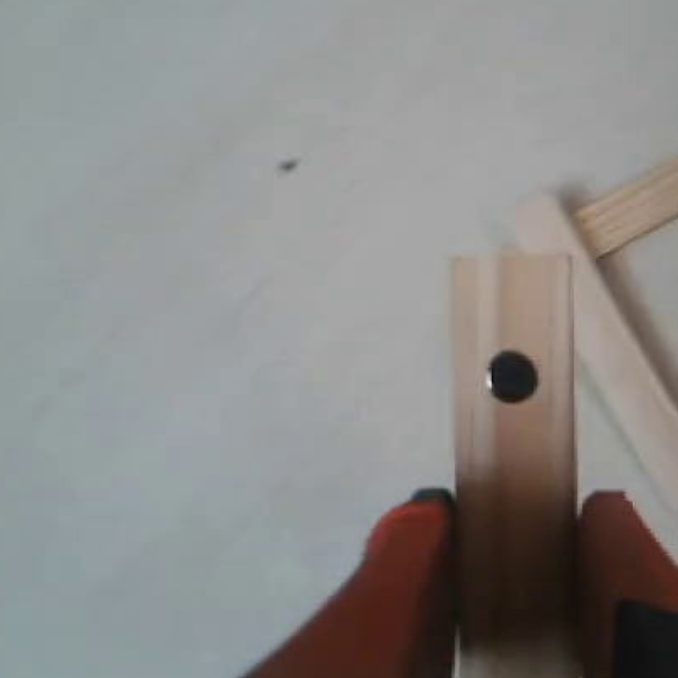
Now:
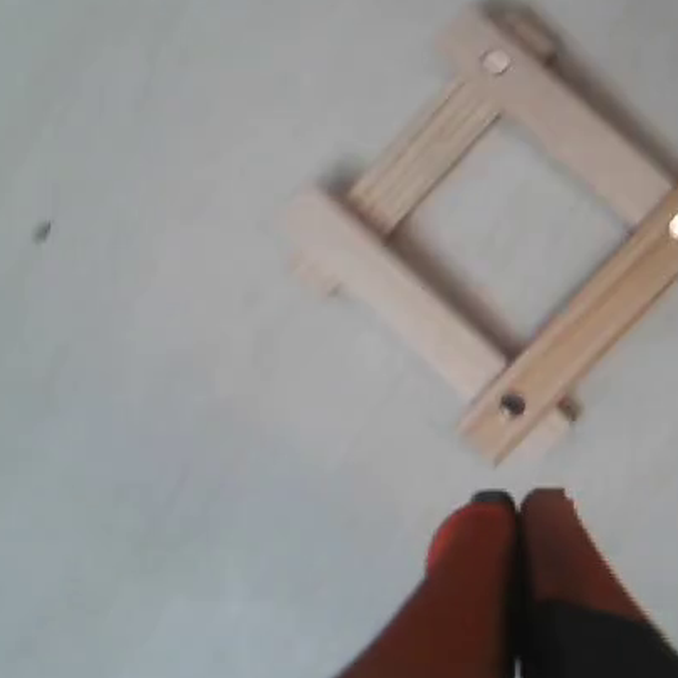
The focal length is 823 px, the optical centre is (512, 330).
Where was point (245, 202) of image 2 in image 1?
[479, 190]
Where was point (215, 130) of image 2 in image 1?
[472, 122]
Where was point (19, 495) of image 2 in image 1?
[180, 380]
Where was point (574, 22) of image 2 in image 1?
out of view
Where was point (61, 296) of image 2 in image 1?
[286, 218]
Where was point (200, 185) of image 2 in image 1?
[443, 163]
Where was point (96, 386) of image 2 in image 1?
[288, 305]
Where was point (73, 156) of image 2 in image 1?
[339, 106]
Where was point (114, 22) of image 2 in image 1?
[415, 11]
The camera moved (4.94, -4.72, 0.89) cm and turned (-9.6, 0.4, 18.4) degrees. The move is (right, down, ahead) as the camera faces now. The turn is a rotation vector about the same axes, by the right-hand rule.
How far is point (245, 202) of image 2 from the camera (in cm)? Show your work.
Match in image 1: (479, 190)
Lens distortion: small
Corrected for the turn = (479, 190) rotated by (9.6, -0.4, -18.4) degrees = (405, 65)
Shift in x = 405 - 245 = 160 px
Pixels from centre = 405 - 512 = -107 px
Depth = (focal length * move right - pixels from centre * move ahead) / shift = (823 * 4.94 - (-107) * 0.89) / 160 = (4065.62 - (-95.23)) / 160 = 4160.85 / 160 = 26.0 cm
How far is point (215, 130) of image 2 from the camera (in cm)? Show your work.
Match in image 1: (472, 122)
Lens distortion: small
Corrected for the turn = (472, 122) rotated by (9.6, -0.4, -18.4) degrees = (374, -4)
Shift in x = 374 - 215 = 159 px
Pixels from centre = 374 - 512 = -138 px
Depth = (focal length * move right - pixels from centre * move ahead) / shift = (823 * 4.94 - (-138) * 0.89) / 159 = (4065.62 - (-122.82)) / 159 = 4188.44 / 159 = 26.3 cm
